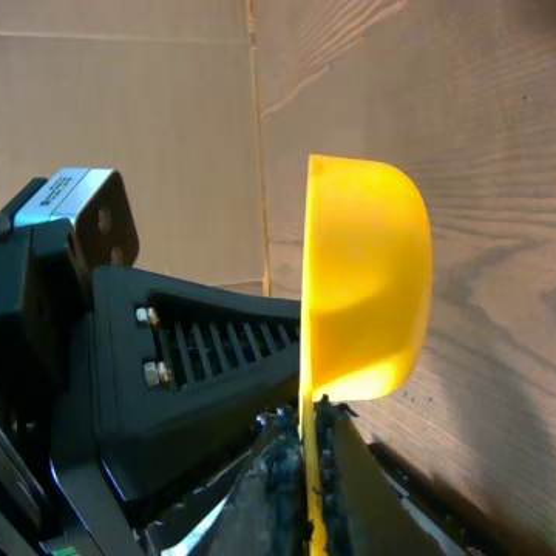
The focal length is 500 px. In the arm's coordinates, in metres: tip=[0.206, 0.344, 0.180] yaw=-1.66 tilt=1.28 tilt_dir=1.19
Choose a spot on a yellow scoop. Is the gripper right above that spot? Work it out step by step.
Yellow scoop: at (368, 238)
Where the gripper would land: right of the image
Offset right in the image ≈ -0.010 m
Offset up in the image ≈ 0.041 m
Image right, in the arm's axes = (cos(yaw), sin(yaw)) = (cos(-1.66), sin(-1.66)) = (-0.089, -0.996)
Image up, in the arm's axes = (-sin(yaw), cos(yaw)) = (0.996, -0.089)
Move = offset right × image right + offset up × image up = -0.010 × (-0.089, -0.996) + 0.041 × (0.996, -0.089) = (0.042, 0.006) m
Goal = tip + move = (0.206, 0.344) + (0.042, 0.006) = (0.248, 0.350) m
Distance to move = √(0.042² + 0.006²) = 0.042 m
Lined up (within 0.02 m)? 0.042 ≥ 0.02, so no
